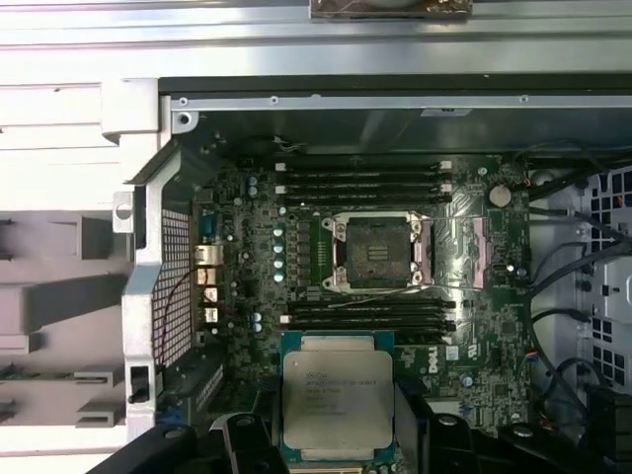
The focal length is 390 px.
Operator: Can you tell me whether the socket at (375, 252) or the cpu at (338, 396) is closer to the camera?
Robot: cpu
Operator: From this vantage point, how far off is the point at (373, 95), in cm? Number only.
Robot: 21.6
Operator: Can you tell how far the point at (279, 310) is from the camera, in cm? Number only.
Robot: 36.2
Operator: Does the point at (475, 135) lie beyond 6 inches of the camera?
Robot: yes
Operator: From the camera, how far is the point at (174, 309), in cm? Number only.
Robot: 28.8
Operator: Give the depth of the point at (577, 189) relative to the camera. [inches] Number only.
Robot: 15.1
